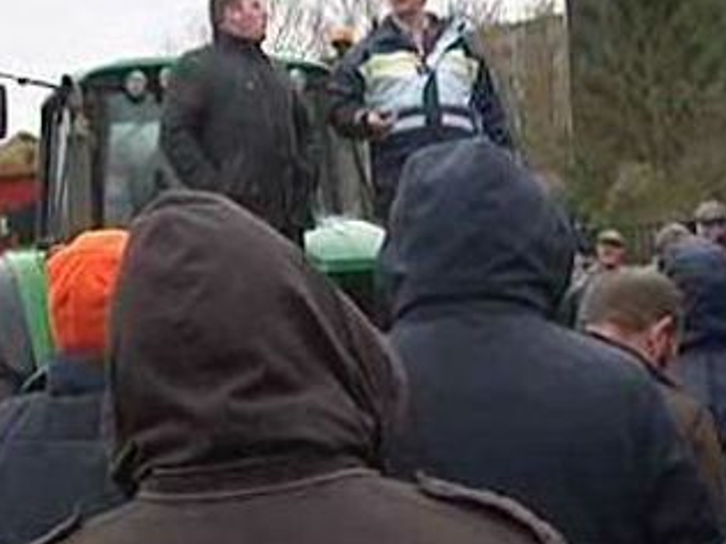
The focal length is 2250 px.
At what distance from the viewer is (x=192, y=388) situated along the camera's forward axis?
2.59 metres

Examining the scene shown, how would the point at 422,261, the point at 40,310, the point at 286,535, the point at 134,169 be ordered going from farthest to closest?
the point at 134,169 > the point at 40,310 > the point at 422,261 > the point at 286,535

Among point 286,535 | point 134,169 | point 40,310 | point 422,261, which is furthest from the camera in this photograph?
point 134,169

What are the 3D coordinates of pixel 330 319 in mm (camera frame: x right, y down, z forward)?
(-38, 56, 2660)

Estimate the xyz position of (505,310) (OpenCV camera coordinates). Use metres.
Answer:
(0.27, 0.07, 4.25)

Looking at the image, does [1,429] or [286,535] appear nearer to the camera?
[286,535]

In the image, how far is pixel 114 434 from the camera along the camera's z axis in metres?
2.80

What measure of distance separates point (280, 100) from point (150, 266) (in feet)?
20.4

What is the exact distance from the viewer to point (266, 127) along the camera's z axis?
346 inches

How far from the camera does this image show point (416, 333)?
4.27 metres

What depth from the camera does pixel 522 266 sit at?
167 inches

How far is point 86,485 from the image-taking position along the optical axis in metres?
4.64

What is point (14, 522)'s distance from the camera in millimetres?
4700

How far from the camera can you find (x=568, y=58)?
52339mm

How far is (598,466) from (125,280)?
5.58ft

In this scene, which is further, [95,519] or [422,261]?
[422,261]

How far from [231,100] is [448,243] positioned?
4.60 m

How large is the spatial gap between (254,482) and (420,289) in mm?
1718

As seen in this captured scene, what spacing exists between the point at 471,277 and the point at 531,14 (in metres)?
52.8

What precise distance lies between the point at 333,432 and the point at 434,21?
661 centimetres

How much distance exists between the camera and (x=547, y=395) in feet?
13.8

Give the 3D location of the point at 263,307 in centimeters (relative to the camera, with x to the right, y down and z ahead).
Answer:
(-11, 4, 260)

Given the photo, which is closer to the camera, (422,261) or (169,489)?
(169,489)
